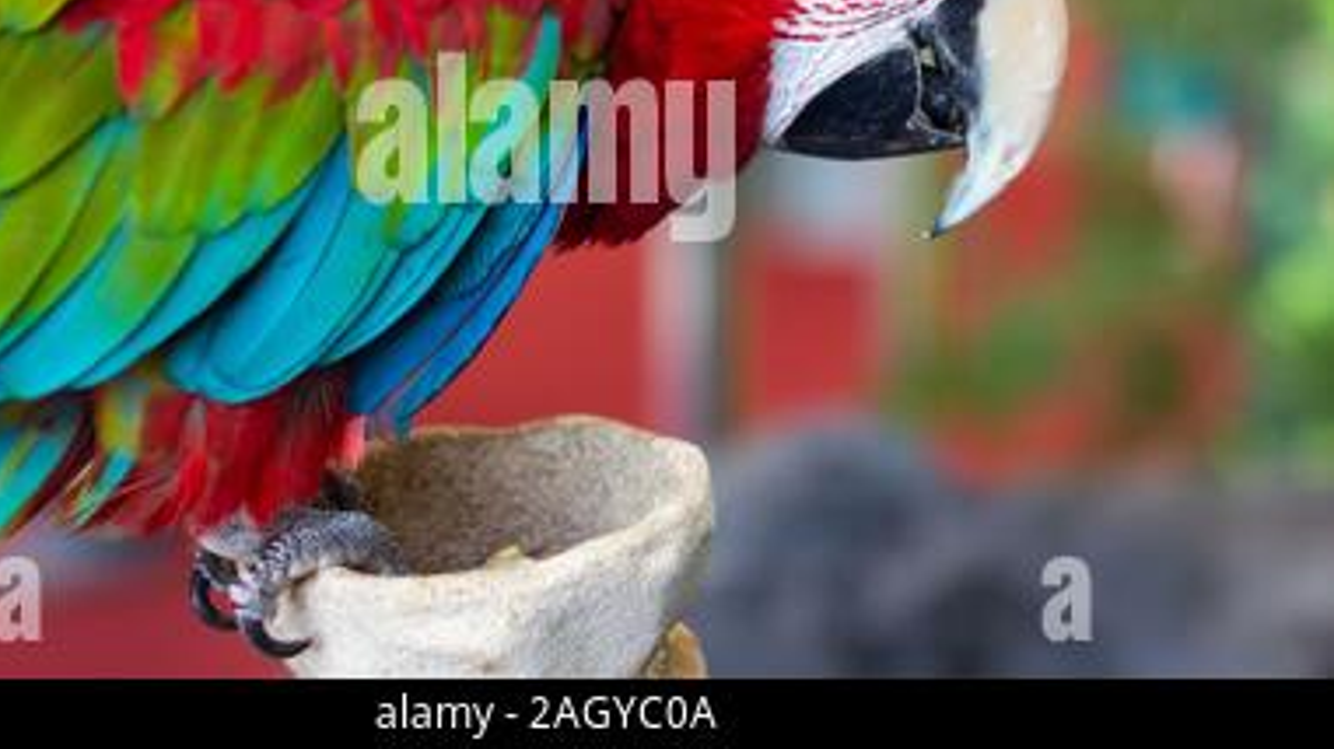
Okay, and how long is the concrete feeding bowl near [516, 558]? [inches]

4.7

